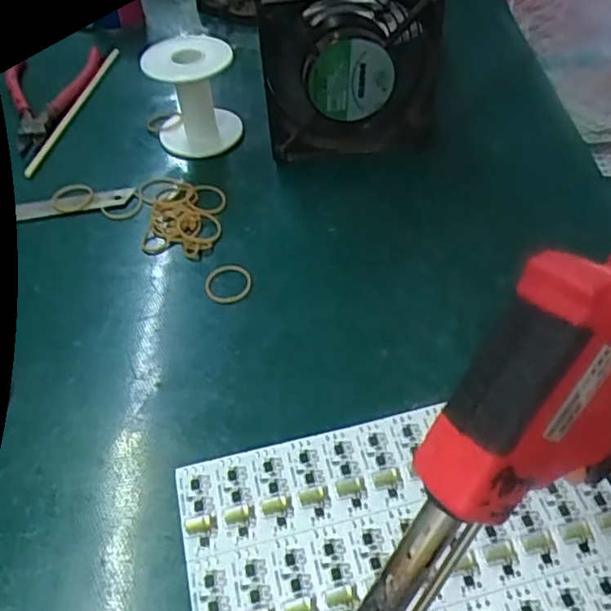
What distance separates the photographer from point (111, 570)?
0.28 m

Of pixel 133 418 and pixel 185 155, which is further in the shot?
pixel 185 155

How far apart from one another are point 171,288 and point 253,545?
17.1cm

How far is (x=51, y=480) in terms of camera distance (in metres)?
0.31

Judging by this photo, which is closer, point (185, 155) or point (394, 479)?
point (394, 479)

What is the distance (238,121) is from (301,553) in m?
0.35

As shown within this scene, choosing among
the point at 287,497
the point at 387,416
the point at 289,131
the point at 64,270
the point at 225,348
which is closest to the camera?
the point at 287,497

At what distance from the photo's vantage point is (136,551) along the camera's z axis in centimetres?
28.7

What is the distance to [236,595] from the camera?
273 millimetres

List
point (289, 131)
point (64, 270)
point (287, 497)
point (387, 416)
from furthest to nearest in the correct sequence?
point (289, 131) → point (64, 270) → point (387, 416) → point (287, 497)

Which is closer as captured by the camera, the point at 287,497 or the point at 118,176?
the point at 287,497

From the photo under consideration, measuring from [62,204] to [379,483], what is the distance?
0.30m

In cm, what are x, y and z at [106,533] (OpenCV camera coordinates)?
(-9.2, 10.6, 29.3)

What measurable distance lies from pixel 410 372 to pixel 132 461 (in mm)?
154

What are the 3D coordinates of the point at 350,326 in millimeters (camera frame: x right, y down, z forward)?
(26, 12, 373)

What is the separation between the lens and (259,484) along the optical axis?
0.31 meters

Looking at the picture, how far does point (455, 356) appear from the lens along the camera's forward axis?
0.35 m

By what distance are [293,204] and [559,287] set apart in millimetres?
282

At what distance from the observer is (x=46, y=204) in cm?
44.7

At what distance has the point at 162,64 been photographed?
0.45 m

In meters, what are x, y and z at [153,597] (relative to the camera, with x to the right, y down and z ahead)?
(-0.066, 0.127, 0.275)

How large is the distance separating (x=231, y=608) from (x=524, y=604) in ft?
0.41

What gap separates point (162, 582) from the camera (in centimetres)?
27.9
